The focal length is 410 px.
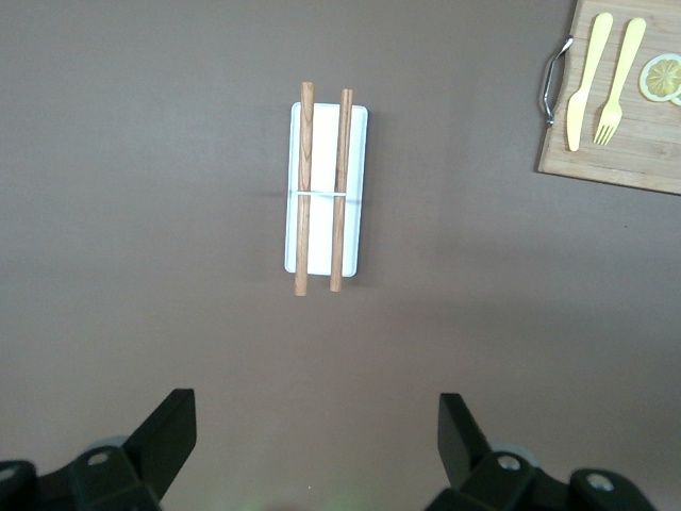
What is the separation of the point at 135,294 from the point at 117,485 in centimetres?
59.6

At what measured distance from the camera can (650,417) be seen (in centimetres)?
63.8

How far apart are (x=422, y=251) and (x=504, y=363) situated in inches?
8.54

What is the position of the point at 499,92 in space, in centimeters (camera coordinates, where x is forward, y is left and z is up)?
(56.7, -21.5, 23.2)

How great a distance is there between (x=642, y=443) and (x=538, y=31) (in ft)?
2.099

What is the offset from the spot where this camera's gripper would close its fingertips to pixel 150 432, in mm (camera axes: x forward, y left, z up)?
(-45, 46, 12)

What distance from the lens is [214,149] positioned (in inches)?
23.21

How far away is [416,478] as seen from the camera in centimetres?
66.6

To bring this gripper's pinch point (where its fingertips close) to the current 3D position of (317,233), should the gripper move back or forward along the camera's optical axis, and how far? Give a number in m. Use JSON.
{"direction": "forward", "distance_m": 0.399}

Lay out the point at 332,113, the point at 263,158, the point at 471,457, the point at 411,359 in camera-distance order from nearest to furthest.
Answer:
1. the point at 471,457
2. the point at 332,113
3. the point at 263,158
4. the point at 411,359

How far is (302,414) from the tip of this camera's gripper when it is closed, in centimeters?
52.5

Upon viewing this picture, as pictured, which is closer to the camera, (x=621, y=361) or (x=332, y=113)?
(x=332, y=113)

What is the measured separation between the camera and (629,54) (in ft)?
1.785

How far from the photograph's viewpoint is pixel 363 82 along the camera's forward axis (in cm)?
57.0

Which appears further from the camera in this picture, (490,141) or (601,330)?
(601,330)

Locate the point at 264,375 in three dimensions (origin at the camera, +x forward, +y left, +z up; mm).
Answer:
(644, 124, -180)

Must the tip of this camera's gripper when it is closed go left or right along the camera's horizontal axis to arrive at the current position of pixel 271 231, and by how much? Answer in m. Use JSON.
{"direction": "left", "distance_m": 0.096}

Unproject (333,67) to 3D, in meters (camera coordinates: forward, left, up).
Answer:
(0.567, 0.014, 0.266)

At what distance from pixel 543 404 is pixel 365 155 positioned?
46.9 cm

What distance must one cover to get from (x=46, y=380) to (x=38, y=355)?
0.044m

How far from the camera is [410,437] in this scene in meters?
0.655

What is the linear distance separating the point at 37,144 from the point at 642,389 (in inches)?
38.49

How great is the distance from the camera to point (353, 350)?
0.634m

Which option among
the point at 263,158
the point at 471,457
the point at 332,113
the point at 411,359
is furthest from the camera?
the point at 411,359

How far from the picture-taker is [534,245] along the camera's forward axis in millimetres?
600

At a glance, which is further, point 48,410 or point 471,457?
point 48,410

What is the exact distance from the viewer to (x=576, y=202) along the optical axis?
58.9cm
